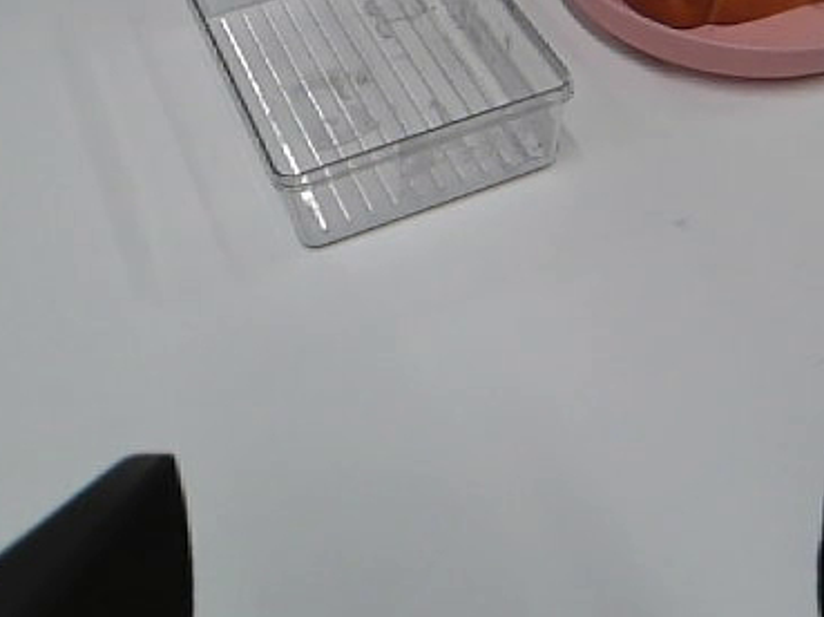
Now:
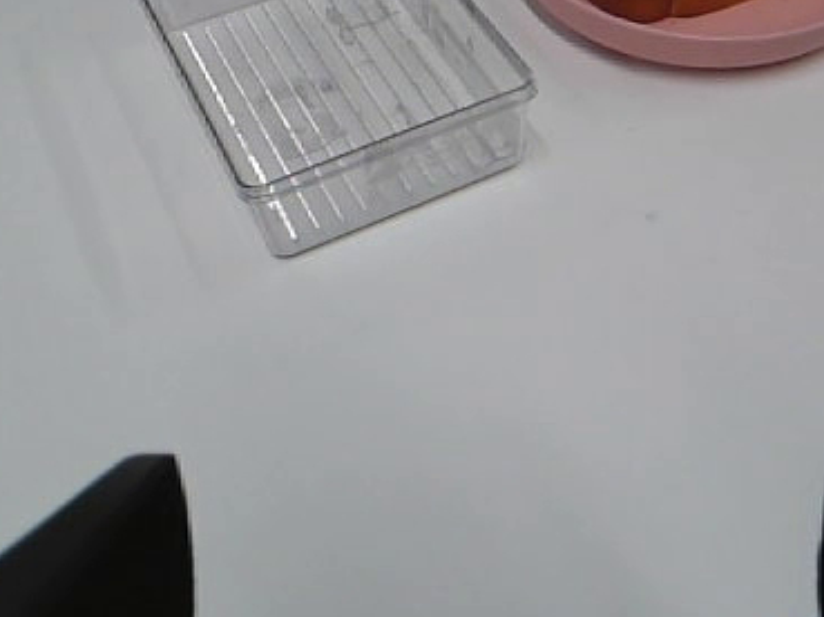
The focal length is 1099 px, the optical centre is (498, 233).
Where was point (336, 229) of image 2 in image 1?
[366, 221]
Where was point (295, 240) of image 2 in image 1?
[326, 231]
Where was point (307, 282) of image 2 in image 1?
[335, 273]
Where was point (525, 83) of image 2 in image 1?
[562, 84]
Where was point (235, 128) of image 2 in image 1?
[270, 116]
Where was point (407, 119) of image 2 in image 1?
[441, 115]
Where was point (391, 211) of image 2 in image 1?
[422, 206]
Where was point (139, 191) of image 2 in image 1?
[172, 174]
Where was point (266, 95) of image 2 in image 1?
[302, 84]
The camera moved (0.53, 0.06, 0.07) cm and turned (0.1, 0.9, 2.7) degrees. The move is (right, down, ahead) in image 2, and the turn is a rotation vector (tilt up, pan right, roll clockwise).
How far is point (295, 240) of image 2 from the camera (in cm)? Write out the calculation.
Same point in image 1: (326, 231)
Lens distortion: small
Without the rotation = (326, 231) rotated by (-0.1, -0.9, -2.7) degrees = (308, 241)
Parallax in x = 308 - 295 = 13 px
Pixels from centre = 308 - 498 = -190 px
Depth = (focal length * move right - pixels from centre * move ahead) / parallax = (1099 * 0.53 - (-190) * 0.07) / 13 = (582.47 - (-13.3)) / 13 = 595.77 / 13 = 45.8 cm
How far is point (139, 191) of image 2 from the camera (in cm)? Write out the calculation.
Same point in image 1: (172, 174)
Lens distortion: small
Without the rotation = (172, 174) rotated by (-0.1, -0.9, -2.7) degrees = (151, 192)
Parallax in x = 151 - 139 = 12 px
Pixels from centre = 151 - 498 = -347 px
Depth = (focal length * move right - pixels from centre * move ahead) / parallax = (1099 * 0.53 - (-347) * 0.07) / 12 = (582.47 - (-24.29)) / 12 = 606.76 / 12 = 50.6 cm
